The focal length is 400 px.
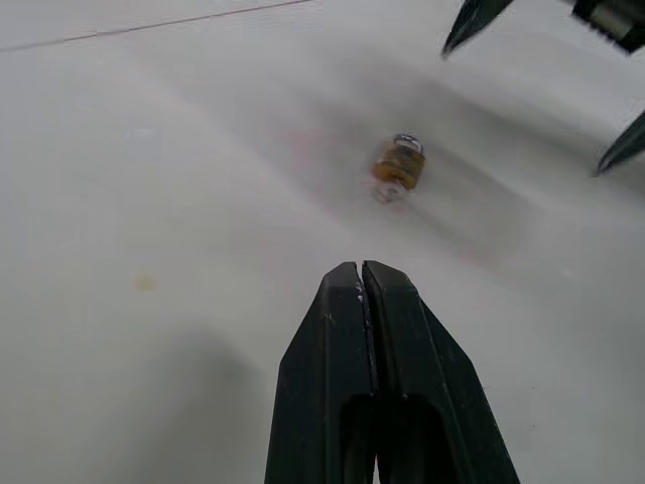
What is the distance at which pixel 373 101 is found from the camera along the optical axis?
25.8 centimetres

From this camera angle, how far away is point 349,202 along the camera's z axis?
0.189 m

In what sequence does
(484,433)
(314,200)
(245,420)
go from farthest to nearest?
(314,200)
(245,420)
(484,433)

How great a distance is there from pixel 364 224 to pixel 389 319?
11.5 centimetres

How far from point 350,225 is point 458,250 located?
52mm

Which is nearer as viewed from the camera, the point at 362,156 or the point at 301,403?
the point at 301,403

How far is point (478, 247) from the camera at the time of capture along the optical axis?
18.7 cm

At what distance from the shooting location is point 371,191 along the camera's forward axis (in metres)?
0.198

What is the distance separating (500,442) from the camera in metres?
0.056

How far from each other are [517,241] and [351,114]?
4.73 inches

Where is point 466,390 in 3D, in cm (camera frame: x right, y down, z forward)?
(2.2, 2.3, 6.1)

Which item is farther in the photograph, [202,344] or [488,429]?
[202,344]

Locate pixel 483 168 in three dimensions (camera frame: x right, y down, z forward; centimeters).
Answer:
(9.6, -4.5, 23.4)

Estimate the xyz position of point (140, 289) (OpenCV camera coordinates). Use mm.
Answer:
(-62, 15, 135)

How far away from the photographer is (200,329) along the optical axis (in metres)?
0.127

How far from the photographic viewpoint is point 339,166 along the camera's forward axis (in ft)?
0.672

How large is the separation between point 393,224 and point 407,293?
11.4cm

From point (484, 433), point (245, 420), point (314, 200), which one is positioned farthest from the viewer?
point (314, 200)

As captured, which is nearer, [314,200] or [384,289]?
[384,289]

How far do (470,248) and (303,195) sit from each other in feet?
0.268

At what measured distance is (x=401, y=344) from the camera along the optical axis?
0.211 feet

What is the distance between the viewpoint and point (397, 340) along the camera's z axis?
0.212 ft
